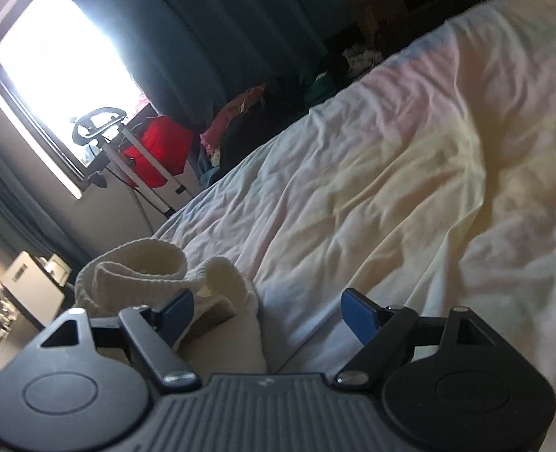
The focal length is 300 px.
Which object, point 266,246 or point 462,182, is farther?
point 266,246

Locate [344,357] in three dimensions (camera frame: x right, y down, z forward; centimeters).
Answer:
(5.0, 9.9, 20.4)

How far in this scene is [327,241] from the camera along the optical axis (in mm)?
316

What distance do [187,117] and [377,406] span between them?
153.6 cm

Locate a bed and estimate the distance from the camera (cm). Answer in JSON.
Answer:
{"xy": [401, 166], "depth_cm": 32.6}

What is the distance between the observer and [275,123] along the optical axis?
101.6 centimetres

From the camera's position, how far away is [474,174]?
0.799 feet

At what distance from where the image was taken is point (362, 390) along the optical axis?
5.5 centimetres

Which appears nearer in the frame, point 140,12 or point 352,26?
point 140,12

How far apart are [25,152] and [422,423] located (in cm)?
216.0

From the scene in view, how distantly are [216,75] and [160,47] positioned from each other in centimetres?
33.3

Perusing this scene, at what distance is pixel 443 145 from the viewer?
0.303m

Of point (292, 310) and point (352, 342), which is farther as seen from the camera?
point (292, 310)

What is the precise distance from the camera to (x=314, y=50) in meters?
1.364

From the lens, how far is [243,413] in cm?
4.7

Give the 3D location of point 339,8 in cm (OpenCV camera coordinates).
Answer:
(34.8, -118.7, 127.5)

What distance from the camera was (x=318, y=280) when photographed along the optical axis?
0.283 meters

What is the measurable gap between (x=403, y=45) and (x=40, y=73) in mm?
1989
